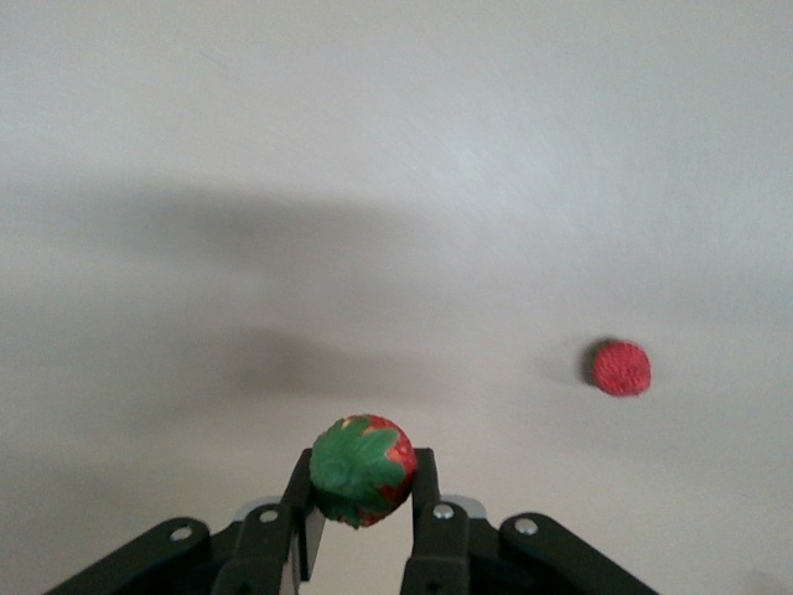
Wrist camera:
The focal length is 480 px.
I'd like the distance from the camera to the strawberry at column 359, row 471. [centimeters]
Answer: Close to 13.4 centimeters.
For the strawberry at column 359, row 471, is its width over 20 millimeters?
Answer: Yes
